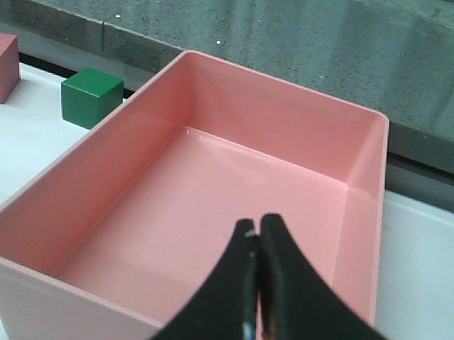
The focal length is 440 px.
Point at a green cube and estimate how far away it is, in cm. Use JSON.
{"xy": [91, 93], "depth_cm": 48.2}
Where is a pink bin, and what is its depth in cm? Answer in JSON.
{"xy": [98, 252], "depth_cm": 37.2}
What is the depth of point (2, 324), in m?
0.311
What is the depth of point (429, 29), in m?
0.798
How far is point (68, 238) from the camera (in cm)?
35.5
